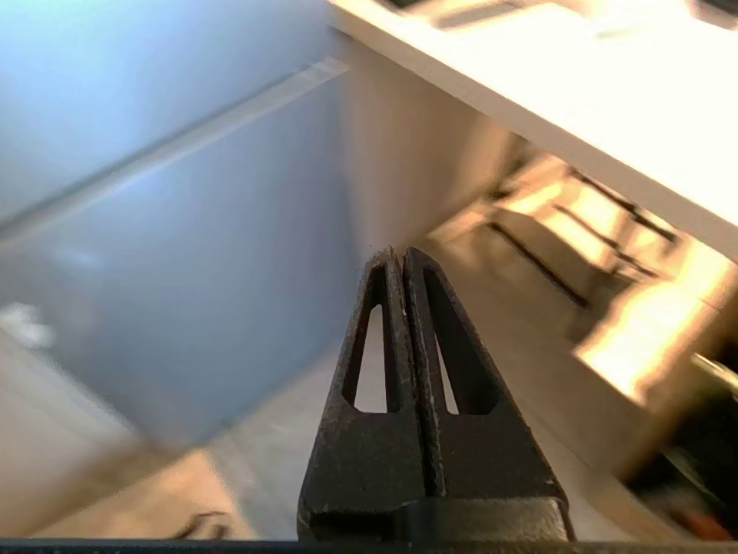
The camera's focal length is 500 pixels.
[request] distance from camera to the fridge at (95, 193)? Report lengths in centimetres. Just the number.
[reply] 64.5
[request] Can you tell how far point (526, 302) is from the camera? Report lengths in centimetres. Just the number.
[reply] 129.5
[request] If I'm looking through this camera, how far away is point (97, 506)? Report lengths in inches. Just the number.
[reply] 44.7
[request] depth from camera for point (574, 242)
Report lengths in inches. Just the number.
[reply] 54.2
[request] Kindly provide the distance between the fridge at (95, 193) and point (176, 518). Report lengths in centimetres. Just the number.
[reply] 82.7
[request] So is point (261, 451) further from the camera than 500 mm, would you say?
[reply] Yes.
